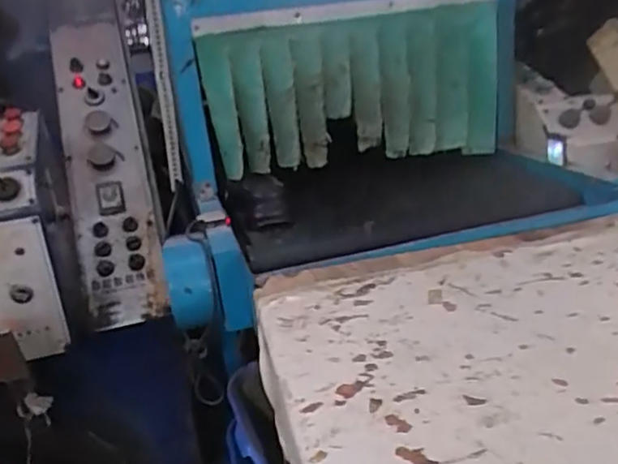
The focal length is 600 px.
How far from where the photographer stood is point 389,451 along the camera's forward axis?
0.47 meters

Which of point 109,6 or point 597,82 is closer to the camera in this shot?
point 597,82

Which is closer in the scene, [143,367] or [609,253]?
[609,253]

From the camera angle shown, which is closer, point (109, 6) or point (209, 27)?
point (209, 27)

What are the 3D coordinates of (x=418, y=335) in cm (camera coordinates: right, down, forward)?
(11.6, 10.9, 62.9)

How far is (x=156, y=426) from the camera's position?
1334 millimetres

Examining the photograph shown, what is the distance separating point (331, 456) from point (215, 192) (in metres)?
0.84

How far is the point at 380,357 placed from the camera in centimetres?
59.5

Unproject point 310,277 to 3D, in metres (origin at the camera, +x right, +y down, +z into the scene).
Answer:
(0.002, 0.061, 0.808)

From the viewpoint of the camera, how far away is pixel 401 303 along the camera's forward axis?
70.2 cm

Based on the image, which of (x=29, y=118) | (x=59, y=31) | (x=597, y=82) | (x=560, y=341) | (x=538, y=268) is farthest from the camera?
(x=59, y=31)

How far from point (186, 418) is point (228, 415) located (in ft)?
0.33

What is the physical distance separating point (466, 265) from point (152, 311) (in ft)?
2.45

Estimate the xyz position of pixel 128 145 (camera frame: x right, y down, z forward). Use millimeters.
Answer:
(-460, -220, 1524)

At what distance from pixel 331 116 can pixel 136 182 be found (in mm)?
542

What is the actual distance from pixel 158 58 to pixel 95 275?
498mm

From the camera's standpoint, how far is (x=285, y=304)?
2.426 feet

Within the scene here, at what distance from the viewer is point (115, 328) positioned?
1.26 metres

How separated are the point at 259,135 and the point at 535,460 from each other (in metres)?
0.90

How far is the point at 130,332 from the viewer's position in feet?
4.20

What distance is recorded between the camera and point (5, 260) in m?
1.04

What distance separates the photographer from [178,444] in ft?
4.39

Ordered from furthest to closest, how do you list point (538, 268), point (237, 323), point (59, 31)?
point (59, 31), point (237, 323), point (538, 268)
